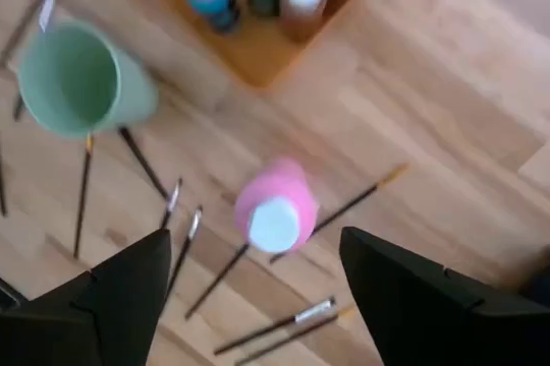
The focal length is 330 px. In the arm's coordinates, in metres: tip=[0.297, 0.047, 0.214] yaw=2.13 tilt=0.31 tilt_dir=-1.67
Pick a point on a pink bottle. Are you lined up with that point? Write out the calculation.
Pink bottle: at (277, 206)
Spot straight below the gripper: (283, 196)
Offset right in the image ≈ -0.002 m
Offset up in the image ≈ -0.003 m
Image right, in the arm's axes = (cos(yaw), sin(yaw)) = (cos(2.13), sin(2.13)) = (-0.531, 0.848)
Image up, in the arm's axes = (-sin(yaw), cos(yaw)) = (-0.848, -0.531)
Move = offset right × image right + offset up × image up = -0.002 × (-0.531, 0.848) + (-0.003) × (-0.848, -0.531) = (0.004, 0.000) m
Goal = tip + move = (0.297, 0.047) + (0.004, 0.000) = (0.301, 0.047) m
Distance to move = √(0.004² + 0.000²) = 0.004 m
Lined up (within 0.02 m)? 0.004 < 0.02, so yes
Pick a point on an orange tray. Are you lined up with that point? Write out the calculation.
Orange tray: at (257, 51)
Spot straight below the gripper: (283, 196)
Offset right in the image ≈ -0.042 m
Offset up in the image ≈ 0.106 m
Image right, in the arm's axes = (cos(yaw), sin(yaw)) = (cos(2.13), sin(2.13)) = (-0.531, 0.848)
Image up, in the arm's axes = (-sin(yaw), cos(yaw)) = (-0.848, -0.531)
Move = offset right × image right + offset up × image up = -0.042 × (-0.531, 0.848) + 0.106 × (-0.848, -0.531) = (-0.068, -0.092) m
Goal = tip + move = (0.297, 0.047) + (-0.068, -0.092) = (0.229, -0.045) m
Distance to move = √((-0.068)² + (-0.092)²) = 0.114 m
Lined up (within 0.02 m)? 0.114 ≥ 0.02, so no
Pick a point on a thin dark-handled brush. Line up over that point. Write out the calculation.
Thin dark-handled brush: at (89, 145)
Spot straight below the gripper: (283, 196)
Offset right in the image ≈ -0.223 m
Offset up in the image ≈ 0.016 m
Image right, in the arm's axes = (cos(yaw), sin(yaw)) = (cos(2.13), sin(2.13)) = (-0.531, 0.848)
Image up, in the arm's axes = (-sin(yaw), cos(yaw)) = (-0.848, -0.531)
Move = offset right × image right + offset up × image up = -0.223 × (-0.531, 0.848) + 0.016 × (-0.848, -0.531) = (0.105, -0.198) m
Goal = tip + move = (0.297, 0.047) + (0.105, -0.198) = (0.402, -0.151) m
Distance to move = √(0.105² + (-0.198)²) = 0.224 m
Lined up before moving (within 0.02 m)? 0.224 ≥ 0.02, so no
